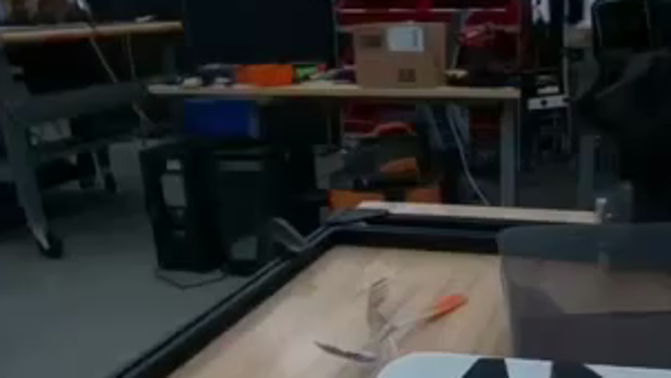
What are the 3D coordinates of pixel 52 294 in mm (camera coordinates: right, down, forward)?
(-1115, 435, 3109)

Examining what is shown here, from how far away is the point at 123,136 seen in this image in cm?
404.8

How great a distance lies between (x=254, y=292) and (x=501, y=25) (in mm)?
2766

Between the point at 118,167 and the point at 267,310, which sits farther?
the point at 118,167

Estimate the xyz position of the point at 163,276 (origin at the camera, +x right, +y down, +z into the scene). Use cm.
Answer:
(-71.0, 37.9, 320.3)

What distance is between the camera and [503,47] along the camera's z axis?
10.105 feet

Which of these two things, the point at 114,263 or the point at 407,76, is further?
the point at 114,263

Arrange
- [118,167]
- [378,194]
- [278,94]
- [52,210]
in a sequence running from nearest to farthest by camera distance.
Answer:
1. [378,194]
2. [278,94]
3. [52,210]
4. [118,167]

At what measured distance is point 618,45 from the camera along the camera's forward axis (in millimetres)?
571

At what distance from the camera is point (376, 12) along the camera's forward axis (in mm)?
4087

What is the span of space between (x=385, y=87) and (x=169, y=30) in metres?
1.741

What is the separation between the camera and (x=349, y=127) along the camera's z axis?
11.749 feet

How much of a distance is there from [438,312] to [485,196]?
9.016ft

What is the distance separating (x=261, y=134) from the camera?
10.988ft

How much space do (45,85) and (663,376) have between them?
155.38 inches

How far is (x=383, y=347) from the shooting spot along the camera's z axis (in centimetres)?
57.8

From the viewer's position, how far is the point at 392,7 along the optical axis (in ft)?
13.452

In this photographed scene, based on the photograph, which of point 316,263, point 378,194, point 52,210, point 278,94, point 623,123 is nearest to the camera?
point 623,123

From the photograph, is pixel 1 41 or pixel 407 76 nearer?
pixel 407 76

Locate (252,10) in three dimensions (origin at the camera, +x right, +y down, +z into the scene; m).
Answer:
(-0.476, -1.077, 4.721)

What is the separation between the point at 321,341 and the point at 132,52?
3.746m

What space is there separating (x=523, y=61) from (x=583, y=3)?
2.222ft

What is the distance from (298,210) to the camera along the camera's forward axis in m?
3.062
